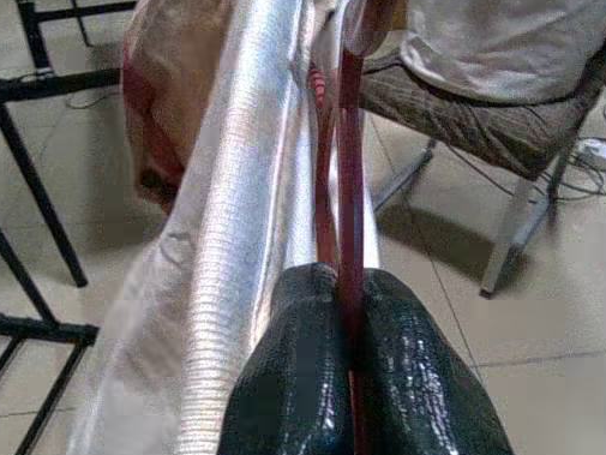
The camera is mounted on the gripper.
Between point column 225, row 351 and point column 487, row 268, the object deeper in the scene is point column 487, row 268.
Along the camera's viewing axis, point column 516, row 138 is 82.2 centimetres out.
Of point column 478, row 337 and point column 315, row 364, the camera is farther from point column 478, row 337.
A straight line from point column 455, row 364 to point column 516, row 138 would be 84.6 centimetres long.
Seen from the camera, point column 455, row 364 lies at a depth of 6.5 centimetres.
